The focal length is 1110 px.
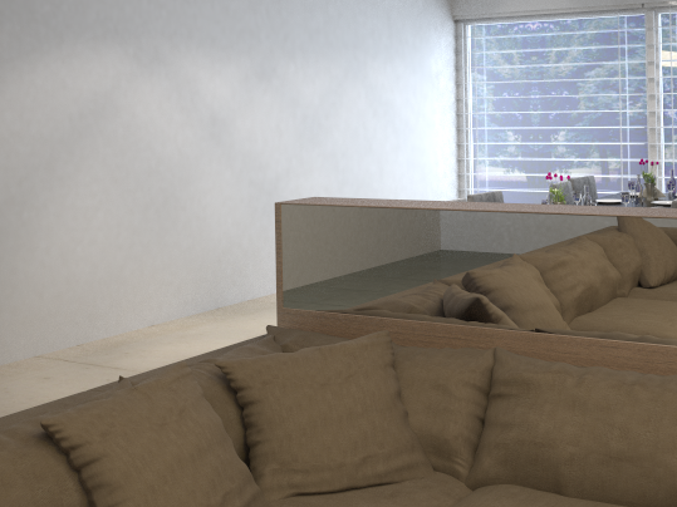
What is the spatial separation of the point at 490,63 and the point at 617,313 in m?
7.47

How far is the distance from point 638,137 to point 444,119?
5.61 feet

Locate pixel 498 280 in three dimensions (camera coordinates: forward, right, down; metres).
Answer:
(3.06, 0.43, 0.07)

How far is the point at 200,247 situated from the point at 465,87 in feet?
13.0

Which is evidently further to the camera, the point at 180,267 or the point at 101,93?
the point at 180,267

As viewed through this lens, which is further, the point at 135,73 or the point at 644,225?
the point at 135,73

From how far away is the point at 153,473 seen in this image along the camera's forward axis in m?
2.33

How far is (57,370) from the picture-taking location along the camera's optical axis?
571cm

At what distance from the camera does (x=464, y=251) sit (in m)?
3.10

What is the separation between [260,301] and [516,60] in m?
3.81

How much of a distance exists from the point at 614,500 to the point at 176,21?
4951mm

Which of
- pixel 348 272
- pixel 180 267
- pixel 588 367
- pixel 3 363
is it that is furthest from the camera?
pixel 180 267

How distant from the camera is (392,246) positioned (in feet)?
10.6

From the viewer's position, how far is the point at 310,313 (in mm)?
3396

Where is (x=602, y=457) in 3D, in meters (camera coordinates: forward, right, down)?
(2.58, 0.59, 0.45)

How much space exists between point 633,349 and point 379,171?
20.5 ft

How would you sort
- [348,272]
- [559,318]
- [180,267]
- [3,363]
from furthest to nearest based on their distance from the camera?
[180,267], [3,363], [348,272], [559,318]

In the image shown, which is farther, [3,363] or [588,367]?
[3,363]

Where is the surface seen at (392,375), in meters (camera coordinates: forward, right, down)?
(2.85, 0.13, 0.30)

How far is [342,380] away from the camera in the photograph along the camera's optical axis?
2784mm

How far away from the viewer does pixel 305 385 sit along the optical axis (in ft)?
9.05

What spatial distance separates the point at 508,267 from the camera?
3039mm

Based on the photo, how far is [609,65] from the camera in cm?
950
